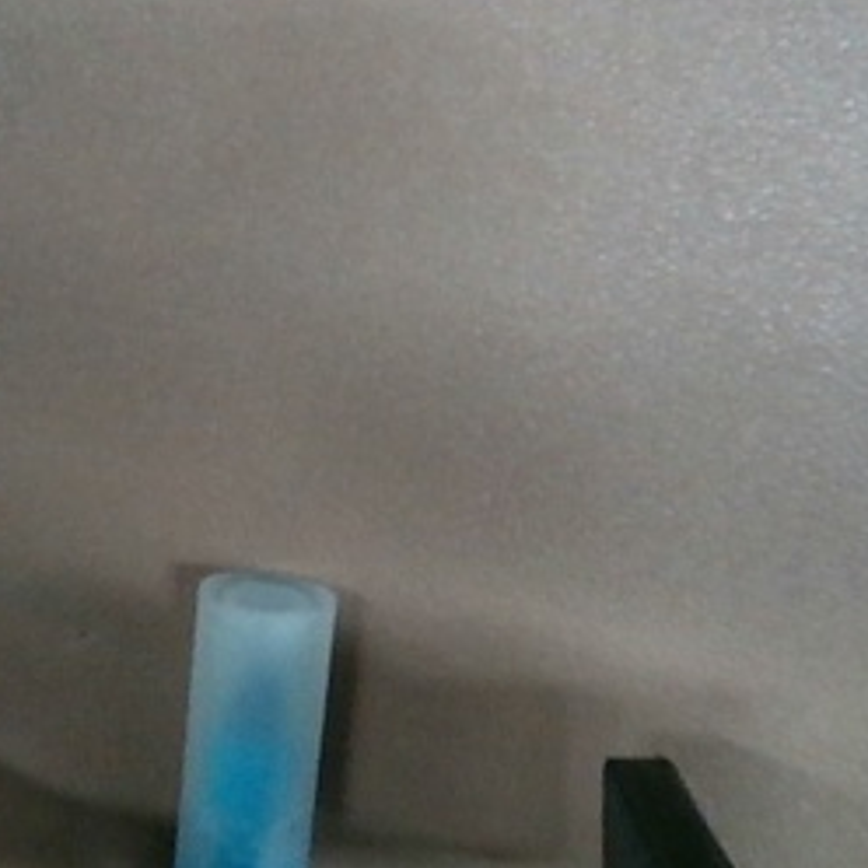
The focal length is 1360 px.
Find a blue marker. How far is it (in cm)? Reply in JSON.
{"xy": [260, 628], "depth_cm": 14.9}
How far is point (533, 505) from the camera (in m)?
0.152
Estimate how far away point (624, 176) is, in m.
0.147
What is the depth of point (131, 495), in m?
0.155
